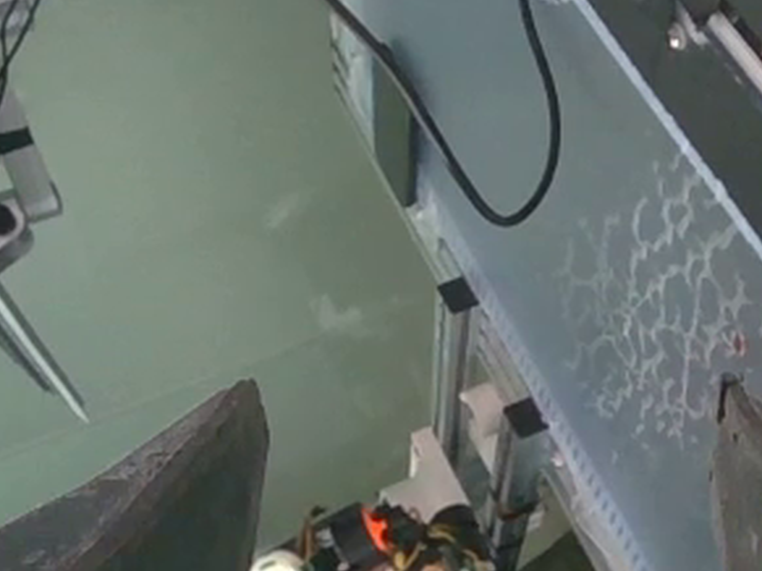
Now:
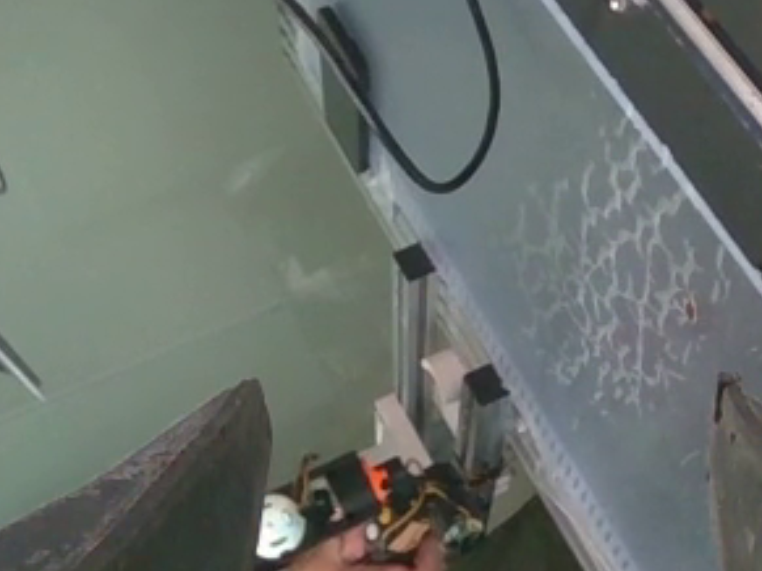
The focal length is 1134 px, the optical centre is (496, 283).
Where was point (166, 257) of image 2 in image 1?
[206, 287]
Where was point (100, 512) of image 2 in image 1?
on the gripper
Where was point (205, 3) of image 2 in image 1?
[256, 40]
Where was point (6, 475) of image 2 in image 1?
[38, 497]
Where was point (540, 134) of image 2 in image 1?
[593, 169]
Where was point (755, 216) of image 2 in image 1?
out of view
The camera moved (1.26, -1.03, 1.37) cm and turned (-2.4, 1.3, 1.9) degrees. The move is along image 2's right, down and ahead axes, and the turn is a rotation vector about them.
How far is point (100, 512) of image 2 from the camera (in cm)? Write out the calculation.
In image 1: it moves with the camera, so can't triangulate
Estimated depth: about 9.9 cm
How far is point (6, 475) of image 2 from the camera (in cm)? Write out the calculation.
In image 1: (38, 497)
Lens distortion: small
With the camera's turn undone = (38, 497) rotated by (2.4, -1.3, -1.9) degrees = (18, 465)
Parallax in x = 18 - 6 = 12 px
Pixels from centre = 18 - 496 = -478 px
Depth = (focal length * move right - pixels from centre * move ahead) / parallax = (1134 * 1.26 - (-478) * 1.37) / 12 = (1428.84 - (-654.86)) / 12 = 2083.7 / 12 = 173.6 cm
